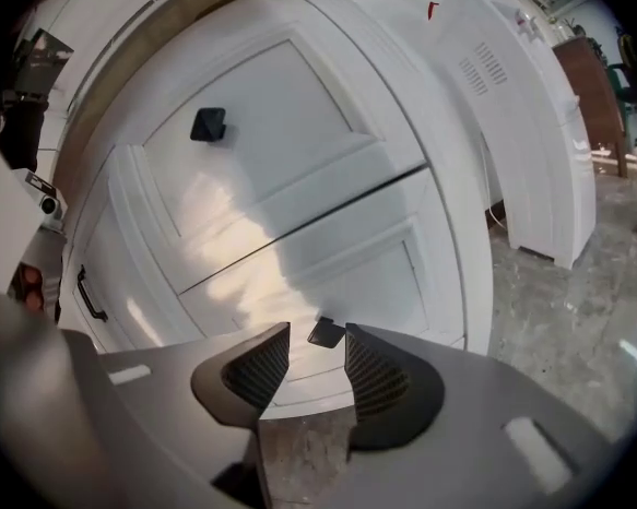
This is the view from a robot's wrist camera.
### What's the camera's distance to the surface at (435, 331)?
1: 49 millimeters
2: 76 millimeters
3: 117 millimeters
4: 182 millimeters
4

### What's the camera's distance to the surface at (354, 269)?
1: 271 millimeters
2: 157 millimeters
2

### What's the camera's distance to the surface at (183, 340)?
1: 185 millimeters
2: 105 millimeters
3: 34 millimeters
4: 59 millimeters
1

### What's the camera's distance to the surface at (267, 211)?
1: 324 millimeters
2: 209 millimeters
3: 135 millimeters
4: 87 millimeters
3

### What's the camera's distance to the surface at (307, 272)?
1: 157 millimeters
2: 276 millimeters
1

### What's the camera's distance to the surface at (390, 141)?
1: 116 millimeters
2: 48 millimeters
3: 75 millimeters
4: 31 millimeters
1

